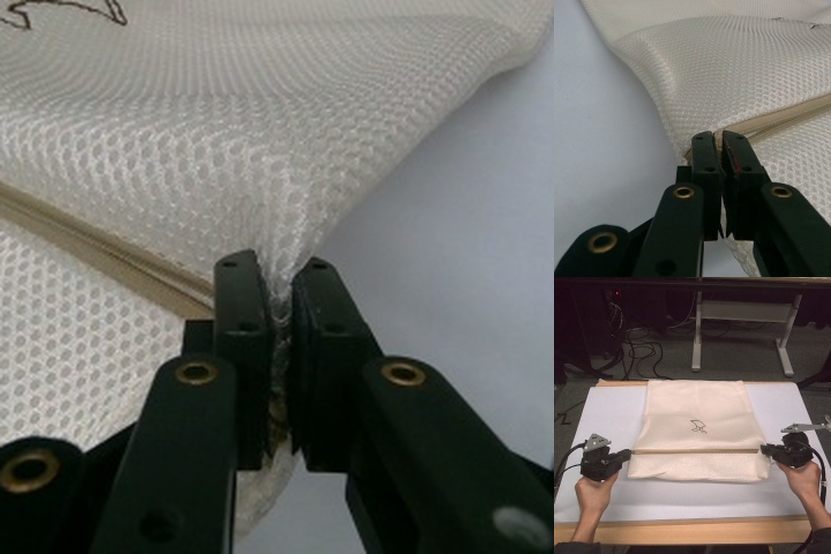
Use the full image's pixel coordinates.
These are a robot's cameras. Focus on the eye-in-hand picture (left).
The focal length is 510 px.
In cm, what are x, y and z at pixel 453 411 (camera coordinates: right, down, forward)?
(2.1, 1.7, 6.4)

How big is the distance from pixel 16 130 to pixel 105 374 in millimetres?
88

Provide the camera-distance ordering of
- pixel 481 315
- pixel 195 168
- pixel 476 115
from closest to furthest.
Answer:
pixel 195 168 → pixel 481 315 → pixel 476 115

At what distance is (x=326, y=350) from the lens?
0.076m

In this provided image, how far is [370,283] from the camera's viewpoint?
0.670 feet

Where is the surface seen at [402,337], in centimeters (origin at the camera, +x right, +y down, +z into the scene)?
(4.6, 2.2, 19.3)

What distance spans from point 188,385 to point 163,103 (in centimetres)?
10.7

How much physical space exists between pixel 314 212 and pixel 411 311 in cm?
10.5

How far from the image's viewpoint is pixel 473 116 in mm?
239

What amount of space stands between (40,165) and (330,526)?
148 millimetres

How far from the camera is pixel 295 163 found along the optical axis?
4.34 inches

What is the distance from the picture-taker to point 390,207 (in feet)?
0.722

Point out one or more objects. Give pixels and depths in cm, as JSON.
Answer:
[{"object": "netting", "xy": [84, 147], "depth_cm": 14.2}]

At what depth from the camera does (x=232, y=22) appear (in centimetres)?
25.9

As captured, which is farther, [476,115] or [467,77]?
[476,115]

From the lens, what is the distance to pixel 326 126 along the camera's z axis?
0.128 m

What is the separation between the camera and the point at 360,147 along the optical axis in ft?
0.404

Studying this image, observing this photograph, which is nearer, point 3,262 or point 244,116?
point 244,116
